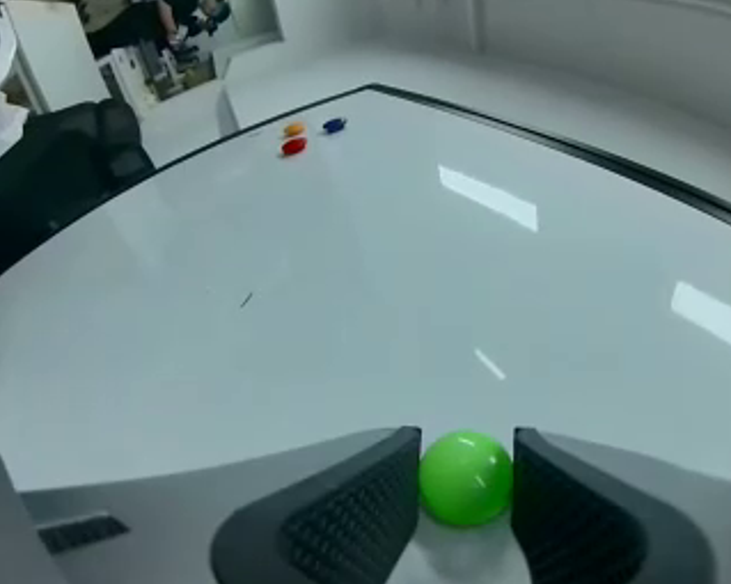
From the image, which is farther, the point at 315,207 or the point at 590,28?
the point at 590,28

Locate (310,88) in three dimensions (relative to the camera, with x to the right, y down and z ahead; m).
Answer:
(-0.397, -1.244, 2.011)

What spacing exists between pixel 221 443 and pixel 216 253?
0.152m

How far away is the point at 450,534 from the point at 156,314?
21.5 centimetres

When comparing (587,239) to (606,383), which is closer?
(606,383)

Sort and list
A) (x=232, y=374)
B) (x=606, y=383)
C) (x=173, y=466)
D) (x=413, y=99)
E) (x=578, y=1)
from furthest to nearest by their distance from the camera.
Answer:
1. (x=578, y=1)
2. (x=413, y=99)
3. (x=232, y=374)
4. (x=173, y=466)
5. (x=606, y=383)

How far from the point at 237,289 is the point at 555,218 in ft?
0.635

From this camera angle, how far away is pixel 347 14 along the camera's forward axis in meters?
2.869

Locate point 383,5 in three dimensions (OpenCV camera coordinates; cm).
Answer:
(0.6, -266.6, 270.0)

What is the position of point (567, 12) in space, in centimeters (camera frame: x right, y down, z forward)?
(89.9, -139.9, 119.1)

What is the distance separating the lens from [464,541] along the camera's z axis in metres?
0.089

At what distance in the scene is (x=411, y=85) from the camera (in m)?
1.641

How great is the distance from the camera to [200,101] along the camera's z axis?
2915mm

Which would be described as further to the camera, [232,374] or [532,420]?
[232,374]

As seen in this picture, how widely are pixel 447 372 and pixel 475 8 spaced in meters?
2.487

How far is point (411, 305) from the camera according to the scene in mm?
162

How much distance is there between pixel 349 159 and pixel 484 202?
0.157m

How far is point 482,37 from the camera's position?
71.82 inches

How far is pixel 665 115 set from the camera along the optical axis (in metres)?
0.937

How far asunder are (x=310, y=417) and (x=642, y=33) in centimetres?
179.4

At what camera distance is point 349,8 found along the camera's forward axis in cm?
283.0

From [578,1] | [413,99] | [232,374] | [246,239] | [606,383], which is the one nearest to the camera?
[606,383]

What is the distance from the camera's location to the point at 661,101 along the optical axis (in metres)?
0.999
